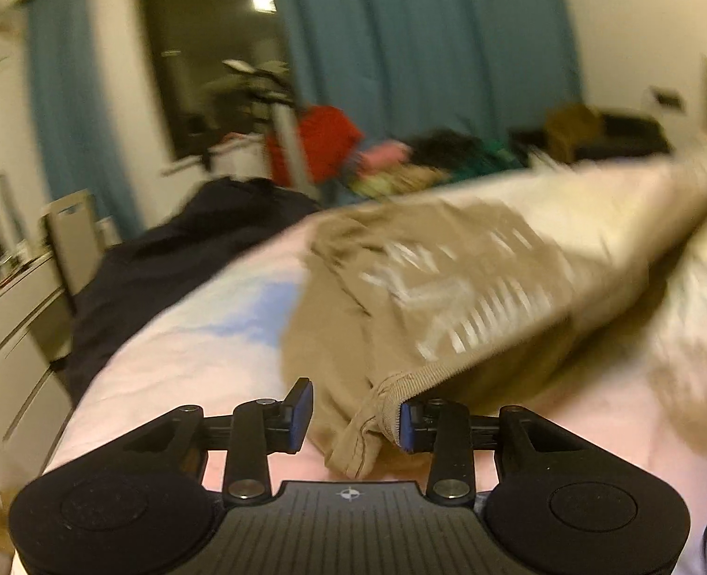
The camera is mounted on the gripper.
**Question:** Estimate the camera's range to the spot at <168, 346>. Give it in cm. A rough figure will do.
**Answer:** 36

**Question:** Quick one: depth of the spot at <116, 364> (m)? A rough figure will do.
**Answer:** 0.34

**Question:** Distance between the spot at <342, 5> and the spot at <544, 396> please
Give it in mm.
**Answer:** 1652

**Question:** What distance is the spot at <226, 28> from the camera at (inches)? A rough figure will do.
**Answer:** 52

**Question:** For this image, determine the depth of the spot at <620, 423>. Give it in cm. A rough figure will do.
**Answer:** 17

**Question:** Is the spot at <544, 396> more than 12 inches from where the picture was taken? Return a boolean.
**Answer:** false

